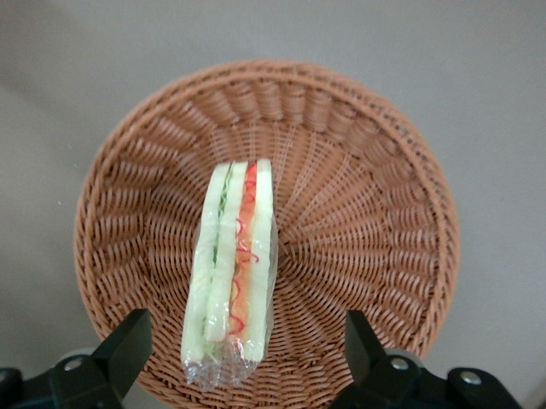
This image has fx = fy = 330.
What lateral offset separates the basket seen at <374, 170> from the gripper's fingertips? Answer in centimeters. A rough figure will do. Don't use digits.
Right by ten centimetres
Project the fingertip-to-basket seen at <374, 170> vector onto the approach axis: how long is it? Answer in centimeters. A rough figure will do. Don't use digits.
Twelve centimetres
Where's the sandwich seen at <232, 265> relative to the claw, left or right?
Left
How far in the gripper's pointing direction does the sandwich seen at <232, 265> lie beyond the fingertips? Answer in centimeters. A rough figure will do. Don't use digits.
Four centimetres
